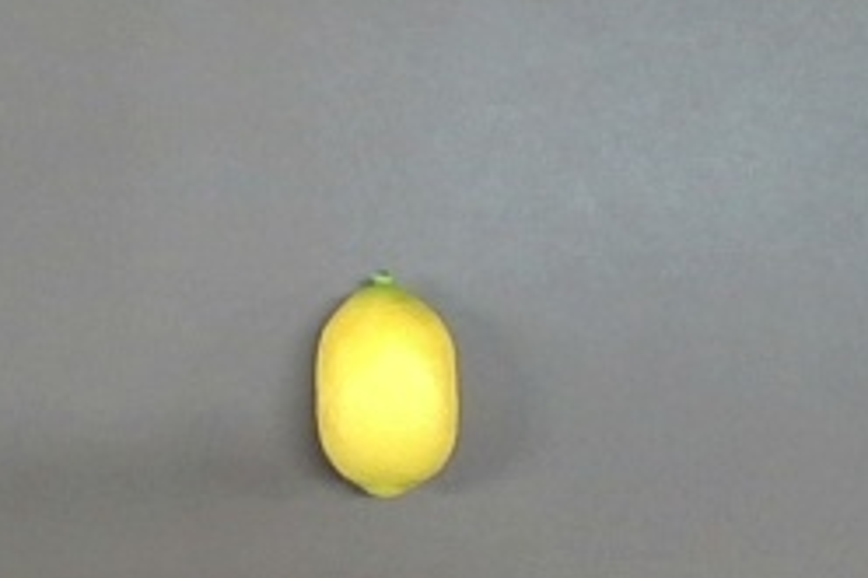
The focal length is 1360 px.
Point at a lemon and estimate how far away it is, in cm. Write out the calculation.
Location: (386, 380)
Endpoints: (386, 274), (386, 495)
Apparent size = 495 - 274 = 221 px
Actual size ~ 9.2 cm
Depth = focal length * actual size / apparent size = 1360 * 9.2 / 221 = 56.6 cm
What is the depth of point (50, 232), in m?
0.595
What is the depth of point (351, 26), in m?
0.581
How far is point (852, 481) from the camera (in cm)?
61.1
